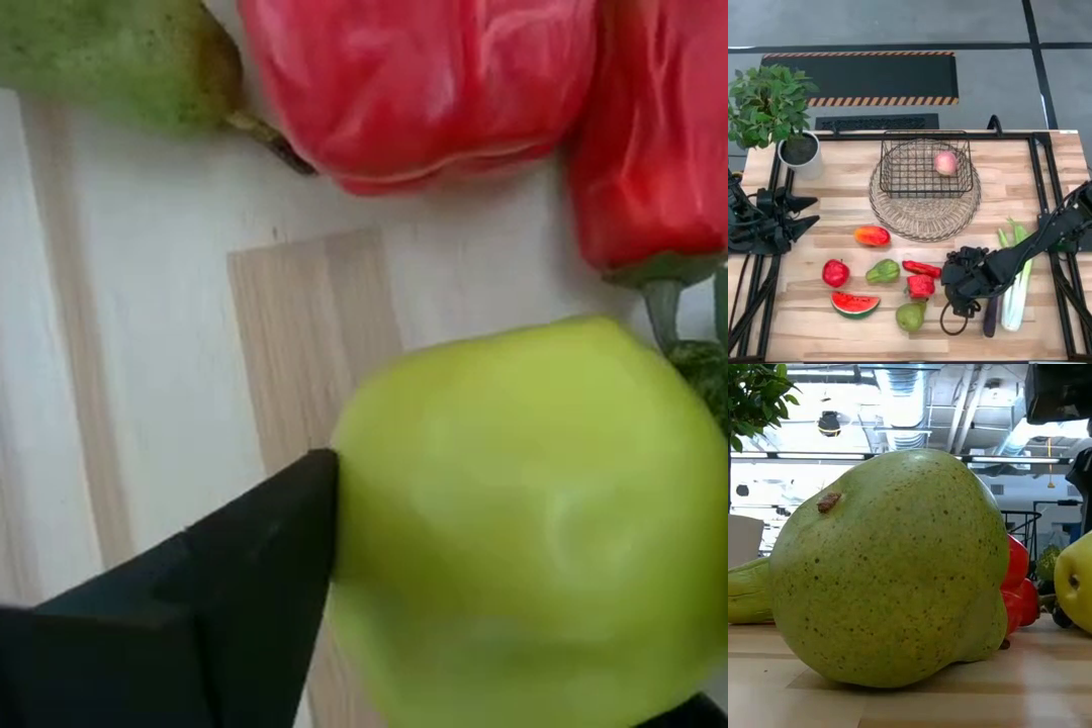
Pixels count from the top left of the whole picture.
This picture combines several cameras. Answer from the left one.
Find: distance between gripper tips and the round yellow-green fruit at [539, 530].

approximately 3 centimetres

